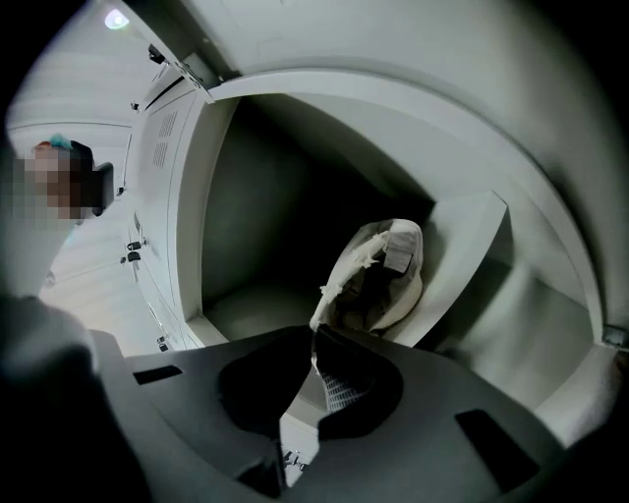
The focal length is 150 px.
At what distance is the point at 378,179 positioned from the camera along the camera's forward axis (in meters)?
0.189

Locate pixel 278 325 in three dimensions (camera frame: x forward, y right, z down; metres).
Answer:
(0.215, -0.059, 0.116)

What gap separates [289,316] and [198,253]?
17.2cm

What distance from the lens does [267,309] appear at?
233mm

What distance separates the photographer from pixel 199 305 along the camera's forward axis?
0.152 meters

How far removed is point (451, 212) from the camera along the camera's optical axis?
0.120 meters

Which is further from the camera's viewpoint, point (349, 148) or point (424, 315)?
point (349, 148)

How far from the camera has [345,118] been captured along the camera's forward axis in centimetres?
8.7

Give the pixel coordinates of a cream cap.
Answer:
(378, 279)

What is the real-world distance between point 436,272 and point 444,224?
57mm

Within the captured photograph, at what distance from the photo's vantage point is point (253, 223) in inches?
8.46

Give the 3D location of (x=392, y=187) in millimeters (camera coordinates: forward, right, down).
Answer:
(190, 110, -94)

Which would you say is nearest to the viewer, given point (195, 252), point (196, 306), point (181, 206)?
point (181, 206)

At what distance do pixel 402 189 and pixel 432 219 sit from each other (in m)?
0.058

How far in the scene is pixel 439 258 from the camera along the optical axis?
114mm

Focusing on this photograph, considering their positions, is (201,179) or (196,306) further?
(196,306)

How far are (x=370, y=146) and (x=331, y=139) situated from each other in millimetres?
45

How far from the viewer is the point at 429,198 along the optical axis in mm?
151
